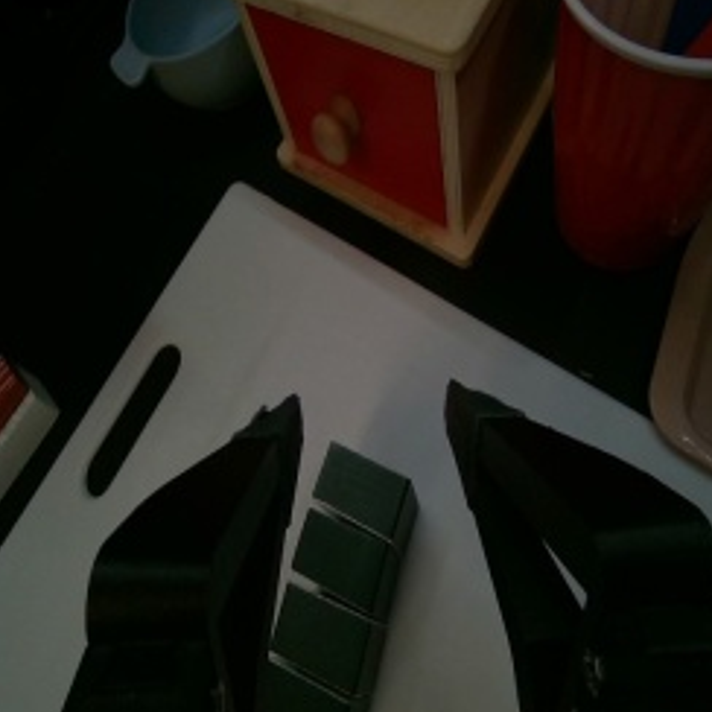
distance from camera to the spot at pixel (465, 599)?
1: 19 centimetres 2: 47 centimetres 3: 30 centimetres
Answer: 1
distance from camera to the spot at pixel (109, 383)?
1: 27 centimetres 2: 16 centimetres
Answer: 1
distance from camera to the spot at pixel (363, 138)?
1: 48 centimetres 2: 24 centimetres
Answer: 2
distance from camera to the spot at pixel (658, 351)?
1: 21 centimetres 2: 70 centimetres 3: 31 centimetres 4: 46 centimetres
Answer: 1
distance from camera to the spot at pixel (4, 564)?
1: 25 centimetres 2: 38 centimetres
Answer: 1
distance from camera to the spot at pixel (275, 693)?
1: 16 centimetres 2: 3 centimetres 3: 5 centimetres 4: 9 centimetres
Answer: 1
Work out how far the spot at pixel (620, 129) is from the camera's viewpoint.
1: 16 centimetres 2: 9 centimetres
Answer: 1
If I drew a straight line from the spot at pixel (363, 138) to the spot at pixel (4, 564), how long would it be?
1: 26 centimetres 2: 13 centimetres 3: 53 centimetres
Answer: 1
